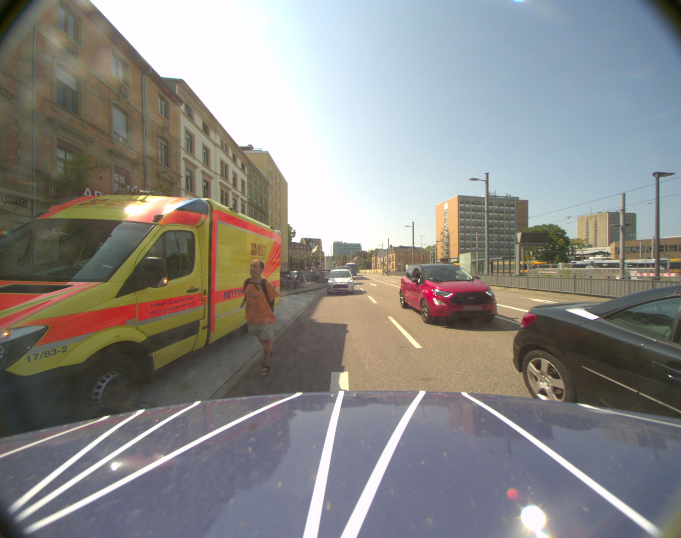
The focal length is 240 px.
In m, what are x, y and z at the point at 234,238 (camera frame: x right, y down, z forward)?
(-2.05, -0.63, 4.54)

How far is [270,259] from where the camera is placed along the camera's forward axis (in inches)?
258

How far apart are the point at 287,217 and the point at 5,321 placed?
58100 mm

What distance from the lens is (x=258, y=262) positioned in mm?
5725

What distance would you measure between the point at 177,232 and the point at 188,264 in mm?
484

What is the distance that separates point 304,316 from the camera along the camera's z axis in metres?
8.52

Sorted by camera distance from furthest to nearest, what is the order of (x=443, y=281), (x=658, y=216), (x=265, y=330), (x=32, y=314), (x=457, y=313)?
(x=658, y=216)
(x=443, y=281)
(x=457, y=313)
(x=265, y=330)
(x=32, y=314)

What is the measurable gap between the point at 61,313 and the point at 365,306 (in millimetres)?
8939

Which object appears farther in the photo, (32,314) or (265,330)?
(265,330)

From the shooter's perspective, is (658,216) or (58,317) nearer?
(58,317)

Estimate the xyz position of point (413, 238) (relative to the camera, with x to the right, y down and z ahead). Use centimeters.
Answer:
(1154, -531, 3838)

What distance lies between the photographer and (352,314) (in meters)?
8.64

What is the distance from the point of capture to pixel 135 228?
2954mm

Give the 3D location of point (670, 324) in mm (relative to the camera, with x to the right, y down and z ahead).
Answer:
(2189, 354, 1593)

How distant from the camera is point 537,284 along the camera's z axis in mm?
13596

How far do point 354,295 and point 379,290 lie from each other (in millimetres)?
3412

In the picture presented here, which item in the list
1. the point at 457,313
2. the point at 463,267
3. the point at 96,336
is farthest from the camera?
the point at 463,267

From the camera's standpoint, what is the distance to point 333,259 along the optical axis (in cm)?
6775

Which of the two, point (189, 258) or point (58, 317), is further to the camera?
point (189, 258)

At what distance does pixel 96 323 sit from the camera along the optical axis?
224 cm

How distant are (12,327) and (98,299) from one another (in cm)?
53

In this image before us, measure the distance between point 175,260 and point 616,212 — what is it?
28726mm

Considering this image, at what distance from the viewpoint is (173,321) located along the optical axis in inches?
124
